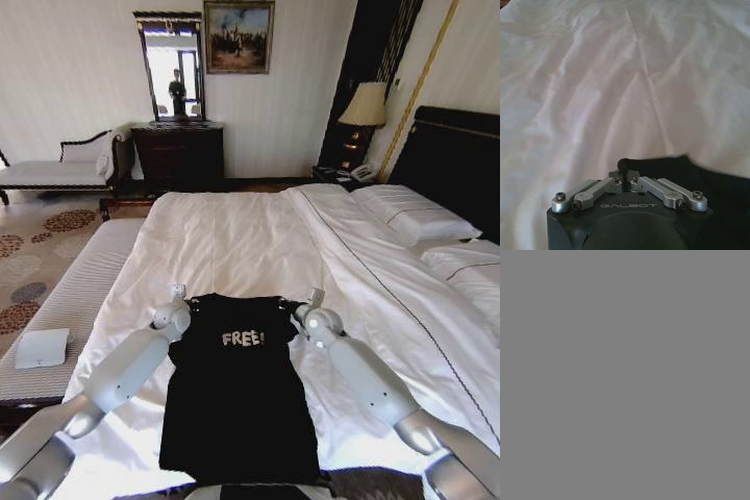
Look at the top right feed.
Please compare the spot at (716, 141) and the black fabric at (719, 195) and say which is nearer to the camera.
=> The black fabric at (719, 195), I think.
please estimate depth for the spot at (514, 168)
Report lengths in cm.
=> Estimated at 27.3 centimeters.
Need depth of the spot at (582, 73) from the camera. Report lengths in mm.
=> Its depth is about 447 millimeters.
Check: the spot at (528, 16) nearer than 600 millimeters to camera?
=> No.
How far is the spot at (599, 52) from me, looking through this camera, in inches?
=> About 20.3 inches.
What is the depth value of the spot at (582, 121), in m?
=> 0.335 meters.
